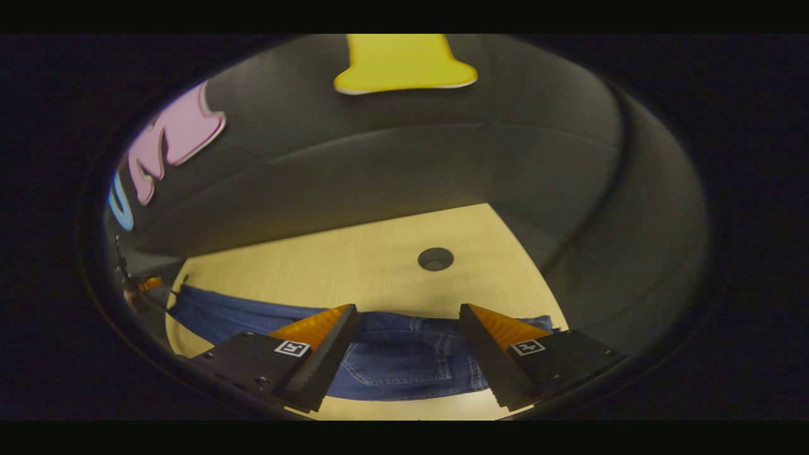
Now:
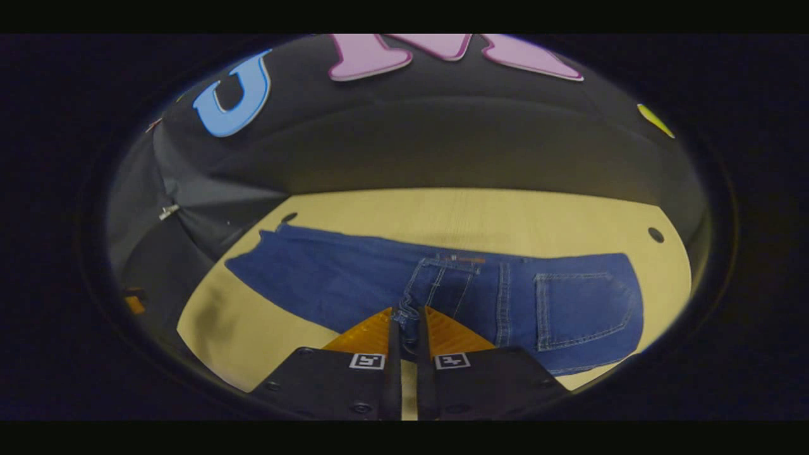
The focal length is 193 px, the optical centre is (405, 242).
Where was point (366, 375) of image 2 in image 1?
on the gripper
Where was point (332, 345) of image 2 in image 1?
on the gripper
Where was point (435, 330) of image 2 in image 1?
on the gripper
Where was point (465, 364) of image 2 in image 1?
on the gripper
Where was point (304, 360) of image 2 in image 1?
on the gripper
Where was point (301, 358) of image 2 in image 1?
on the gripper
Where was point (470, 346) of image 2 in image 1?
on the gripper
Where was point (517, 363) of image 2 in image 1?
on the gripper
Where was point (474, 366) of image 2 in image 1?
on the gripper
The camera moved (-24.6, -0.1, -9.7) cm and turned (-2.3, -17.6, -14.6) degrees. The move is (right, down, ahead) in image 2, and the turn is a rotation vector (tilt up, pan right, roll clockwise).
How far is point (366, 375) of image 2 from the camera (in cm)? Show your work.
Match in image 1: it moves with the camera, so can't triangulate
Depth by eye ≈ 5.4 cm
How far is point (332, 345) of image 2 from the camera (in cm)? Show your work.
Match in image 1: it moves with the camera, so can't triangulate
Depth by eye ≈ 8.2 cm
